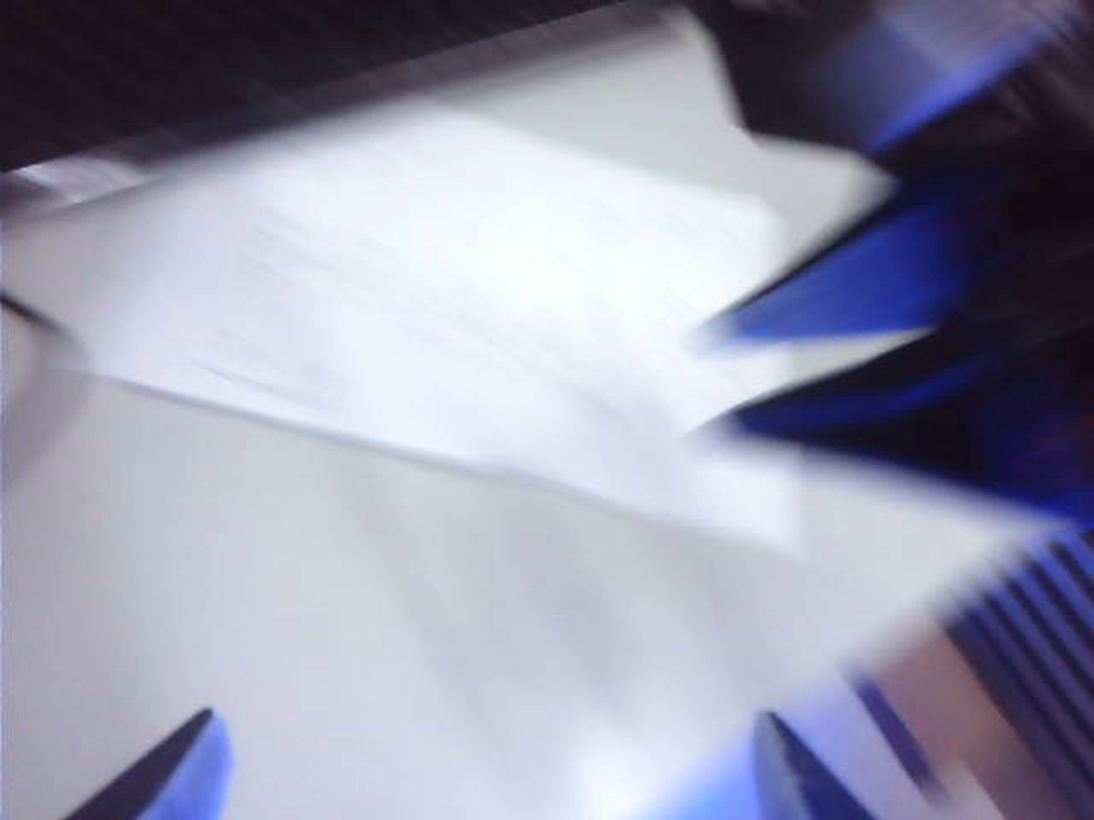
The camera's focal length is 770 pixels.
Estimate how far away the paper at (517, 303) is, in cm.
35.7
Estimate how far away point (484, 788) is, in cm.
26.0
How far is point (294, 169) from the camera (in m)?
0.370
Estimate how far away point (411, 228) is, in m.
0.374
